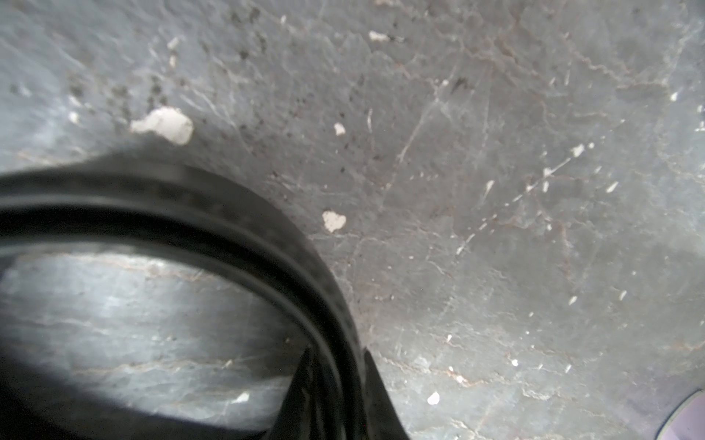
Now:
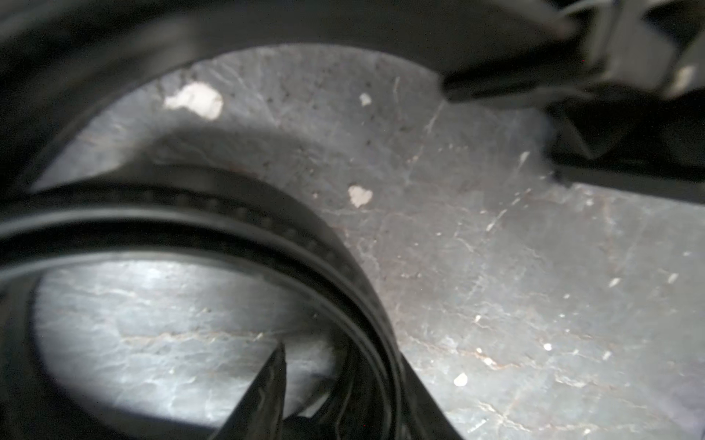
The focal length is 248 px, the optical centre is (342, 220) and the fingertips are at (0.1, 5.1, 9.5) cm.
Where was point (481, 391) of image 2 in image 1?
[454, 409]
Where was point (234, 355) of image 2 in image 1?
[201, 384]
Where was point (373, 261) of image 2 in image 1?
[347, 285]
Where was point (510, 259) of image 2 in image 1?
[478, 281]
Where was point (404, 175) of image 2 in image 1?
[377, 201]
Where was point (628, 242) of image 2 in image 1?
[584, 263]
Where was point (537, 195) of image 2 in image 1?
[502, 221]
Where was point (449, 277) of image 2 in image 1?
[421, 299]
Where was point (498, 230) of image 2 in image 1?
[467, 253]
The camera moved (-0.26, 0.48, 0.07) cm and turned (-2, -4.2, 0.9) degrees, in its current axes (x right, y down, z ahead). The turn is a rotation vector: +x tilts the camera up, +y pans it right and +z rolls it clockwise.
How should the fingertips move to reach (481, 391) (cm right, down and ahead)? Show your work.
In image 1: (454, 409)
Lens distortion: small
With the camera's turn undone = (454, 409) rotated by (2, 4.2, -0.9) degrees = (476, 400)
Shift in y = 400 − 391 = 9 px, too small to triangulate
Depth ≈ 13.6 cm
Right of the camera ≈ 7.7 cm
Down from the camera ≈ 8.8 cm
From the fingertips = (right, down, depth) − fingertips = (7.7, 8.8, 13.6) − (0.1, 5.1, 9.5) = (7.6, 3.7, 4.1) cm
Between the fingers? no
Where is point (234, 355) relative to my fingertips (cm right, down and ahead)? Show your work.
In image 1: (201, 384)
Lens distortion: small
With the camera's turn undone = (201, 384) rotated by (2, 4.2, -0.9) degrees = (229, 368)
Shift in y = 368 − 355 = 13 px
Pixels from centre = 368 − 220 = 148 px
Depth = (focal length × move down − pixels from centre × move ahead) ÷ shift = (248 × 0.48 − 148 × 0.07) ÷ 13 = (119.04 − 10.36) ÷ 13 = 108.68 ÷ 13 = 8.4 cm
Right of the camera ≈ -3.6 cm
Down from the camera ≈ 4.3 cm
From the fingertips = (right, down, depth) − fingertips = (-3.6, 4.3, 8.4) − (0.1, 5.1, 9.5) = (-3.7, -0.8, -1.1) cm
Between the fingers? maybe
